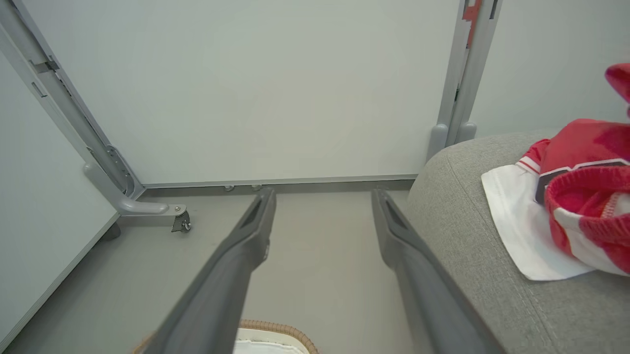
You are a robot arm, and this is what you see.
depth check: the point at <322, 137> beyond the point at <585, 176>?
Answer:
yes
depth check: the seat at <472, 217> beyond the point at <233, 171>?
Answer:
no
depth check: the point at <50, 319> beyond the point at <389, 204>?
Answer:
yes
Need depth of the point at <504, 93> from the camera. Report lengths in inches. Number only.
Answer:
21.0
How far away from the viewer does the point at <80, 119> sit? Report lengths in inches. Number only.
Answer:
23.4
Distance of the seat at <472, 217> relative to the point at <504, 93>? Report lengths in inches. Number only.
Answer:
17.1
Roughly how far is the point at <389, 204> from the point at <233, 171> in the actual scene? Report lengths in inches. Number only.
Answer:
26.8
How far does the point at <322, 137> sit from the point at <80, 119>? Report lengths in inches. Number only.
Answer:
24.6
